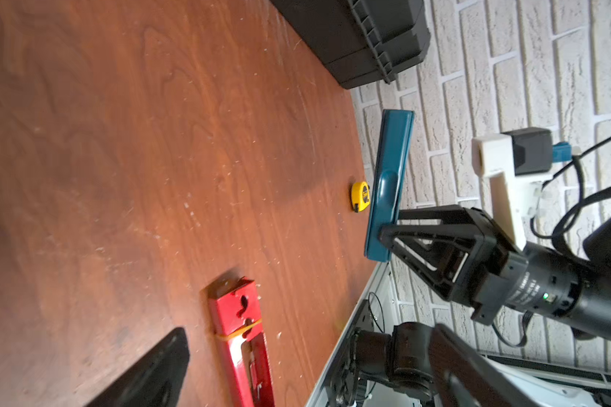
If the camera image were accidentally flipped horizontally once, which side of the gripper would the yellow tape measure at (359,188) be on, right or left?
left

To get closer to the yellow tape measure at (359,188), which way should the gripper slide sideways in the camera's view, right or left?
right

